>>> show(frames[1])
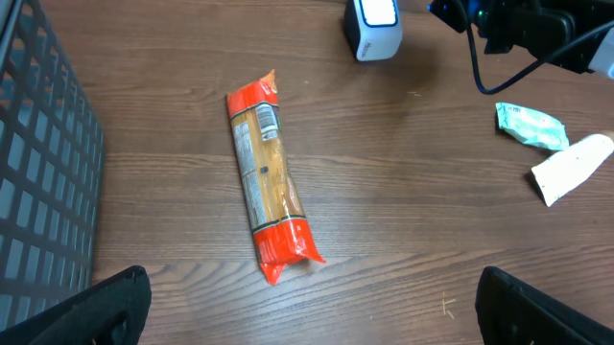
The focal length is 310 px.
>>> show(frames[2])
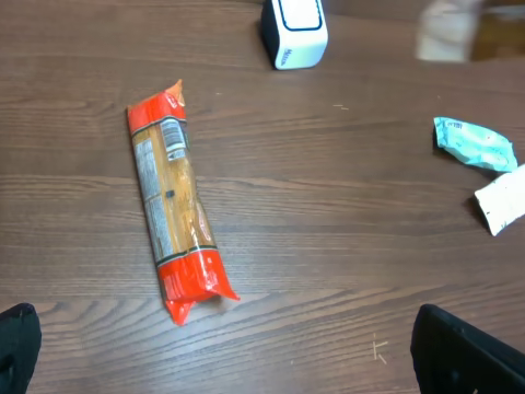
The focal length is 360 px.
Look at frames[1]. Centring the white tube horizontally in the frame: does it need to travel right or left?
Left

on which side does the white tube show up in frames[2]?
Right

